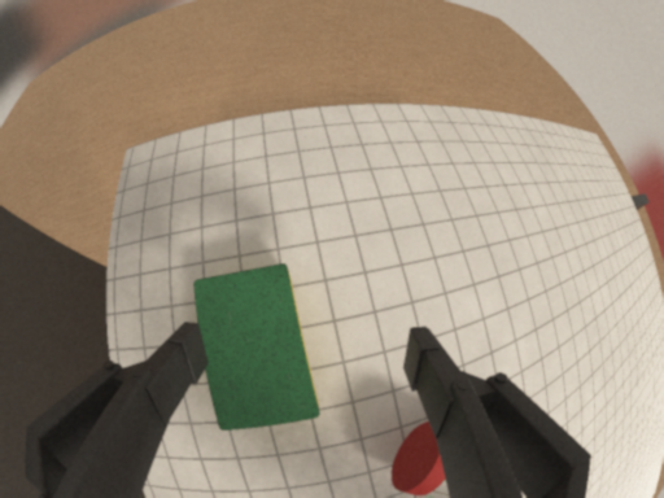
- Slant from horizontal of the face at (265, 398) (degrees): 0 deg
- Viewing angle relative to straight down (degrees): 20 deg
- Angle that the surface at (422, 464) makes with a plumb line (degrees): 0 deg
